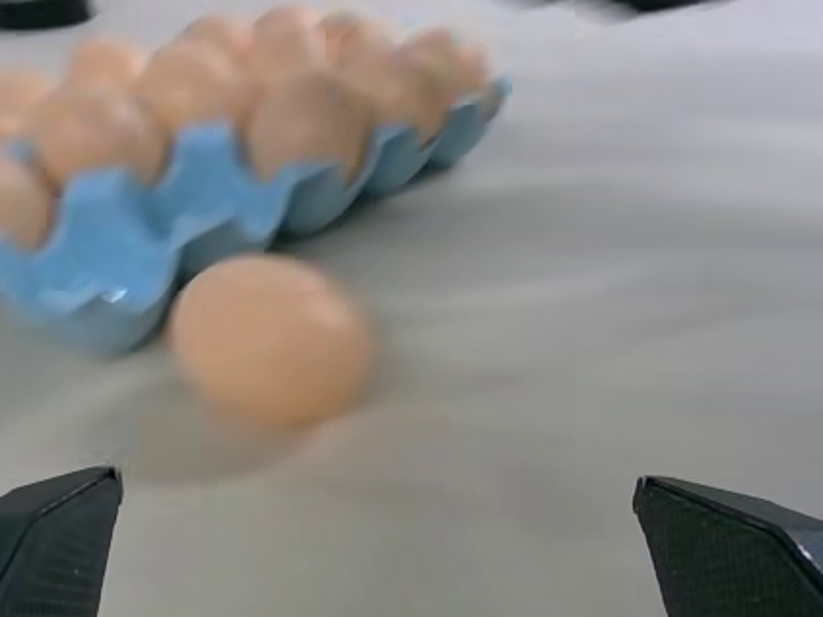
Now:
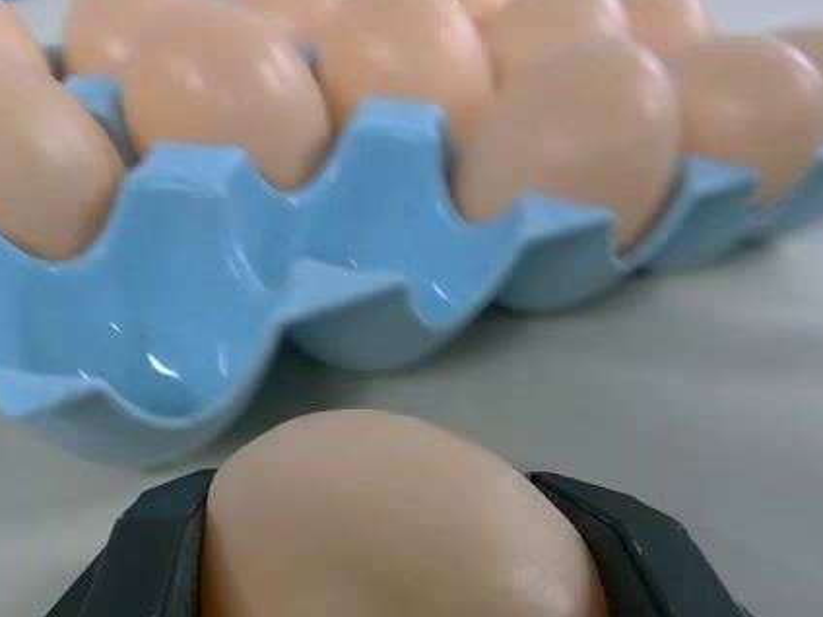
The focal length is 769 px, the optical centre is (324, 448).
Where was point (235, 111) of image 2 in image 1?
[110, 146]
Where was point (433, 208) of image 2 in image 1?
[238, 180]
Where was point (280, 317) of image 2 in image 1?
[173, 248]
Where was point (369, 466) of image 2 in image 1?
[246, 284]
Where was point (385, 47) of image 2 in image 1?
[184, 91]
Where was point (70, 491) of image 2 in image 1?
[78, 379]
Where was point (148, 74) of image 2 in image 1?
[51, 134]
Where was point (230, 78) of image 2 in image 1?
[101, 127]
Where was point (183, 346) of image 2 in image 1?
[122, 282]
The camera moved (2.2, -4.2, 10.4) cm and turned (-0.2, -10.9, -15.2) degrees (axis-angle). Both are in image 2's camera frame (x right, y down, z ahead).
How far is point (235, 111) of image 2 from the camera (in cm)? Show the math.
In image 1: (110, 146)
Lens distortion: small
Corrected for the turn = (110, 146) rotated by (0.2, 10.9, 15.2) degrees = (344, 125)
Disparity in x = 344 - 235 = 109 px
Pixels from centre = 344 - 324 = 20 px
Depth = (focal length * move right - pixels from centre * move ahead) / disparity = (769 * 2.2 - 20 * 10.4) / 109 = (1691.8 - 208) / 109 = 1483.8 / 109 = 13.6 cm
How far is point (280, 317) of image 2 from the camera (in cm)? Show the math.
In image 1: (173, 248)
Lens distortion: small
Corrected for the turn = (173, 248) rotated by (0.2, 10.9, 15.2) degrees = (377, 235)
Disparity in x = 377 - 280 = 97 px
Pixels from centre = 377 - 324 = 53 px
Depth = (focal length * move right - pixels from centre * move ahead) / disparity = (769 * 2.2 - 53 * 10.4) / 97 = (1691.8 - 551.2) / 97 = 1140.6 / 97 = 11.8 cm
